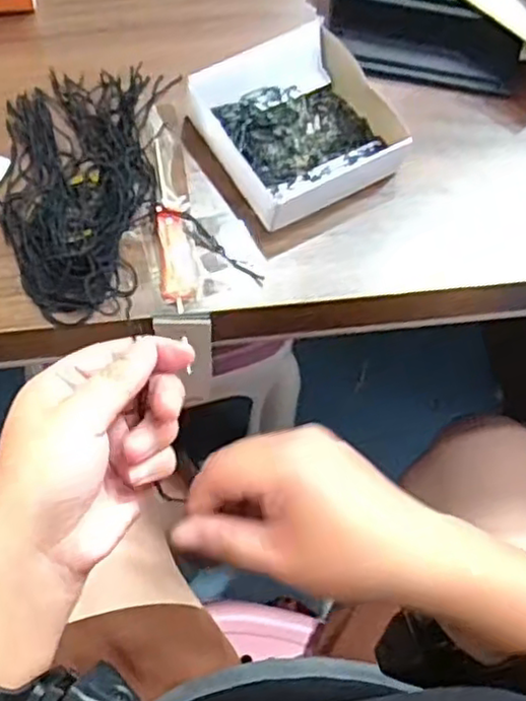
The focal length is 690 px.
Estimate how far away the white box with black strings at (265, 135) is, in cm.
42.3
